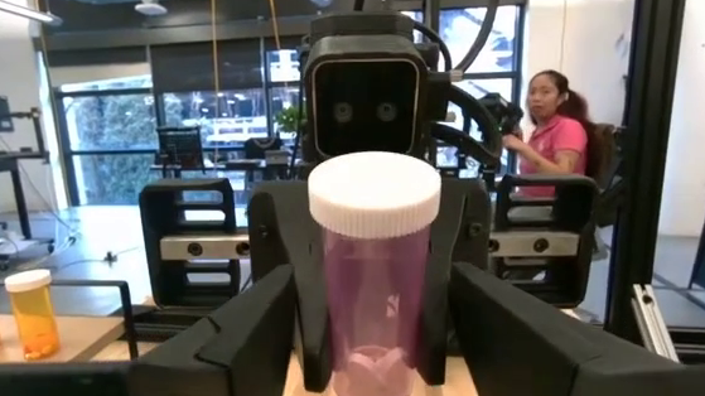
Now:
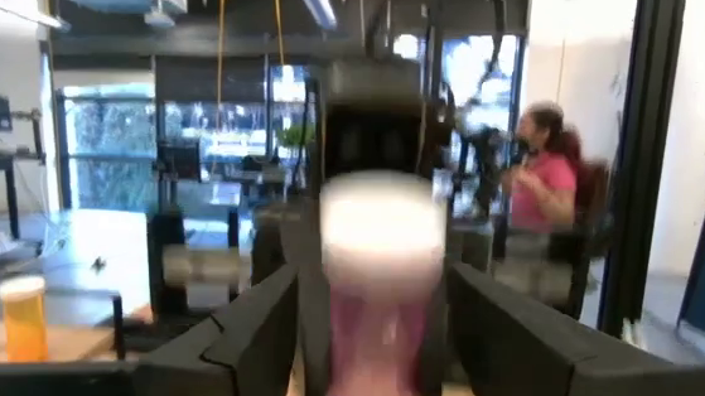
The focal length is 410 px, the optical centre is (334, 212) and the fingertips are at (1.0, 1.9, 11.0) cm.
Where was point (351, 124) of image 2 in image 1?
[341, 85]
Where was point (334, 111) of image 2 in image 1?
[323, 73]
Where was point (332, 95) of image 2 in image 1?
[319, 56]
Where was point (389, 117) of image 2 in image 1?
[380, 76]
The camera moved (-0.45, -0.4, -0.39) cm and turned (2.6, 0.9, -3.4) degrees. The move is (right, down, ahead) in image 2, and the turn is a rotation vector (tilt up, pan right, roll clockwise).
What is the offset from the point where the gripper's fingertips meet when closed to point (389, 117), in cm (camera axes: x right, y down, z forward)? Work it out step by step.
Same point in image 1: (380, 76)
Lens distortion: small, but the shift is too small to rely on once the turn is undone
Depth ≈ 17.1 cm
Right of the camera = (x - centre x) · depth / focal length = (389 - 334) · 17.1 / 410 = 2.3 cm
Down from the camera = (y - centre y) · depth / focal length = (117 - 212) · 17.1 / 410 = -4.0 cm
From the fingertips = (right, down, depth) - fingertips = (2.3, -4.0, 17.1) - (1.0, 1.9, 11.0) = (1.3, -5.9, 6.1) cm
Would the fingertips close on that exact spot? no
